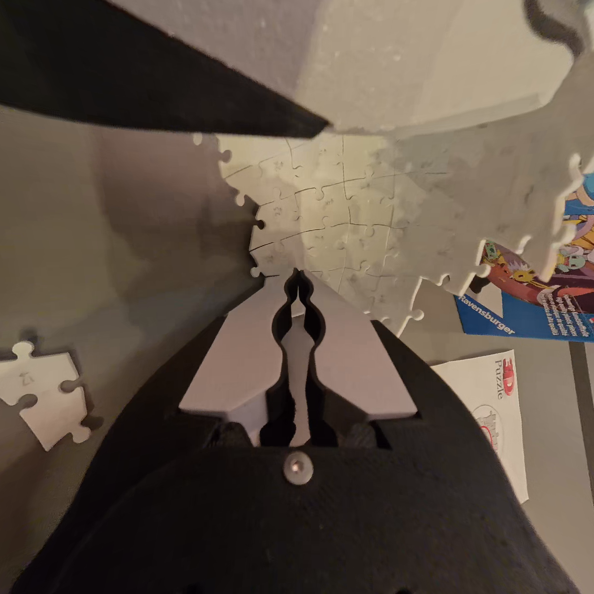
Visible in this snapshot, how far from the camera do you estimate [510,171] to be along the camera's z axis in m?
0.079

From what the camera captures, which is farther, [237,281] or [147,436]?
[237,281]

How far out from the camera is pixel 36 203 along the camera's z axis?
0.105m

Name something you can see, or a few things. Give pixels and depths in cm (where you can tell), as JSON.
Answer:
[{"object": "white instruction leaflet", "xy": [482, 418]}, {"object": "grey table", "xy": [128, 257], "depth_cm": 11.9}, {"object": "blue puzzle box", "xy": [547, 309], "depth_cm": 17.0}]

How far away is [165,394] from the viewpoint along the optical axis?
0.221 ft

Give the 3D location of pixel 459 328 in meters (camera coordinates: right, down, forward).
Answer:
(0.146, 0.028, 0.224)

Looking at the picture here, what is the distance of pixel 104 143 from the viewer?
11.8 cm

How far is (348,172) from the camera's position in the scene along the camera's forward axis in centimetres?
12.8

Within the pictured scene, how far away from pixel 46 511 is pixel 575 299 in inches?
11.58

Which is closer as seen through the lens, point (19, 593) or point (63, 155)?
point (19, 593)

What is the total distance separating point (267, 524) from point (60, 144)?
161 millimetres

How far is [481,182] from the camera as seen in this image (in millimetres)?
90

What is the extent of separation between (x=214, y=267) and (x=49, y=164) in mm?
80

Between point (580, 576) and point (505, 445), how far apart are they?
0.224 metres

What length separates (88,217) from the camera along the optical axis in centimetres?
11.3

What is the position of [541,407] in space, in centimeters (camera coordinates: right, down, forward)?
(27.2, 12.3, 27.7)

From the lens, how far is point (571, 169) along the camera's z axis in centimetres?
6.1

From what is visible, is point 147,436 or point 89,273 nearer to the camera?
point 147,436
